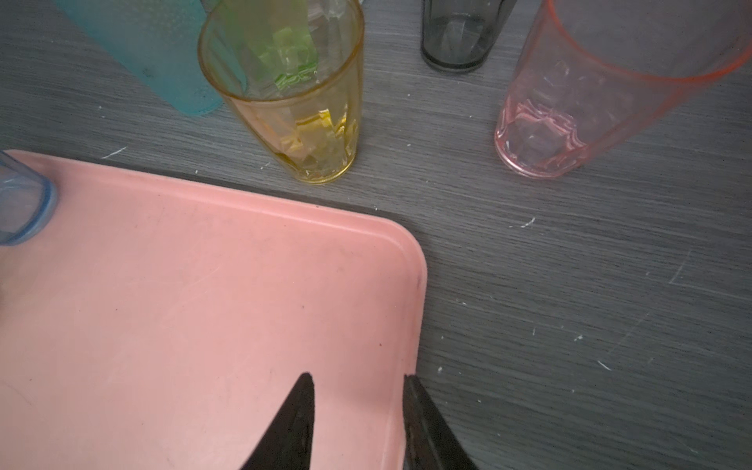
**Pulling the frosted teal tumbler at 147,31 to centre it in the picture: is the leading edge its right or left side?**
Right

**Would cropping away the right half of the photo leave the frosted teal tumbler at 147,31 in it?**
Yes

